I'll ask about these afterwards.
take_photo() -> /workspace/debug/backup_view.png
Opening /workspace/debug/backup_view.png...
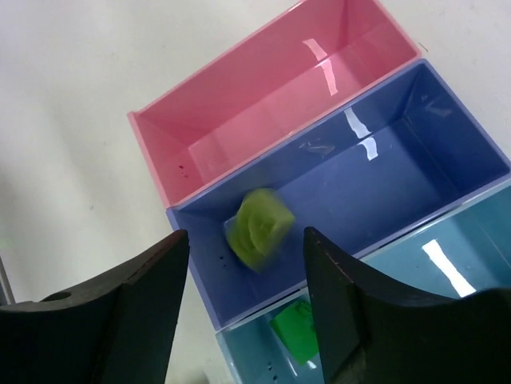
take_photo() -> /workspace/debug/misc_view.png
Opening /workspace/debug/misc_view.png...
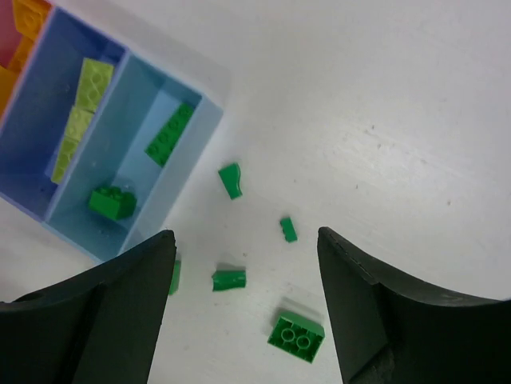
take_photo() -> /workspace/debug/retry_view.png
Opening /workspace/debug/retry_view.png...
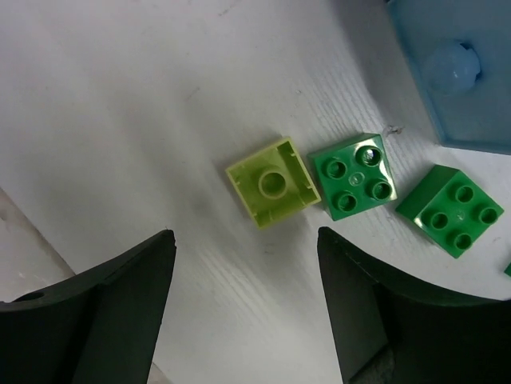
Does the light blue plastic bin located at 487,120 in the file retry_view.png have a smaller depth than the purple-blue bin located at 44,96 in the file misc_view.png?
yes
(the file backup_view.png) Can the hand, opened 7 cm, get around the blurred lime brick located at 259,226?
yes
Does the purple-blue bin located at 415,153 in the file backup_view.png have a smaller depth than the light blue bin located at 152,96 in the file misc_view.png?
yes
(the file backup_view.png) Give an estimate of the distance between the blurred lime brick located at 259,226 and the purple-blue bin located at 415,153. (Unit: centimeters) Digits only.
12.1
